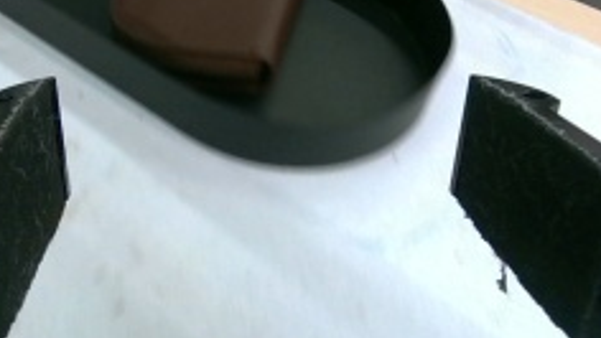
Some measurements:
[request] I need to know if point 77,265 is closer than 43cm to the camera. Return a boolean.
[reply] true
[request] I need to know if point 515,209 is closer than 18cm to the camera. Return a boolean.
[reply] true
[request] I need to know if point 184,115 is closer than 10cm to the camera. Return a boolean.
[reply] false
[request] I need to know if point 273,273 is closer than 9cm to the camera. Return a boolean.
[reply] false
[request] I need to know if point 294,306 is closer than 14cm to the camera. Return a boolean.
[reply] false
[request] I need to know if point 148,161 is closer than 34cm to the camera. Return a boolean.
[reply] true
